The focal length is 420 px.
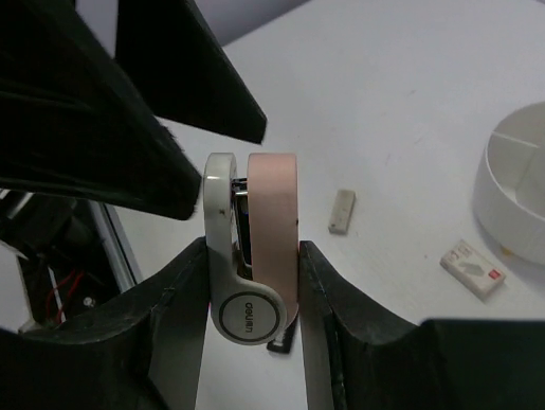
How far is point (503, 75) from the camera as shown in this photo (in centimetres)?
55.5

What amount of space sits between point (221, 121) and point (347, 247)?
313mm

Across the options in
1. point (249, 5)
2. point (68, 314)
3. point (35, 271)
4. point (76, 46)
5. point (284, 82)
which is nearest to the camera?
point (76, 46)

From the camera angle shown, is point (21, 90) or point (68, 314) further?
point (68, 314)

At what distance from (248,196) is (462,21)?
0.65m

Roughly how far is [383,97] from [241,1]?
337 mm

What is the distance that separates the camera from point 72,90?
0.325 ft

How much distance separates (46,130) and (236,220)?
0.06 metres

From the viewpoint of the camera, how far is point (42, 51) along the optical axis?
9.4 cm

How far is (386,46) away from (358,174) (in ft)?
0.81

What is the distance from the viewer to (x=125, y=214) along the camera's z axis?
55.8 centimetres

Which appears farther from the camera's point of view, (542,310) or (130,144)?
(542,310)

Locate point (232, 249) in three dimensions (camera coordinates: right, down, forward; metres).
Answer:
(-0.013, 0.014, 0.131)

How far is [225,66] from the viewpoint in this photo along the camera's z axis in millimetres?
176

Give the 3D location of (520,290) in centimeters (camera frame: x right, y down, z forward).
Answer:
(24.1, 8.3, 40.4)

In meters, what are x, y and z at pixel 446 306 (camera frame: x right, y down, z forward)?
(0.171, 0.100, 0.410)

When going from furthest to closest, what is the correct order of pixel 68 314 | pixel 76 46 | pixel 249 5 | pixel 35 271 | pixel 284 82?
1. pixel 249 5
2. pixel 284 82
3. pixel 35 271
4. pixel 68 314
5. pixel 76 46

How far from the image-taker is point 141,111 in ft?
0.34

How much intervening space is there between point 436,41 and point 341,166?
0.27 metres

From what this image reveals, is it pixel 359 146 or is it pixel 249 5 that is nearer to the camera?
pixel 359 146

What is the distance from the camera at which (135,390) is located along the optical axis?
68mm

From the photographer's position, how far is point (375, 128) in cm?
55.0

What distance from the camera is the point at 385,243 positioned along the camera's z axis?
45.9cm
